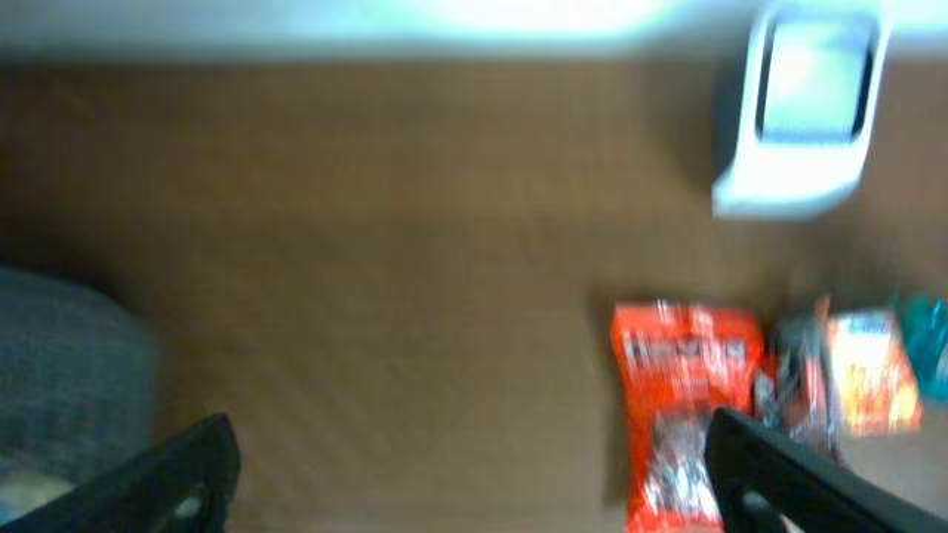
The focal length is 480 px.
Operator: Along the gripper's axis, how far is the snack bag near [689, 347] ahead of the jaws, in inches?
Robot: 8.9 in.
Operator: What direction, left or right, puts the gripper in line with the snack bag near [689, 347]?
Robot: Right.
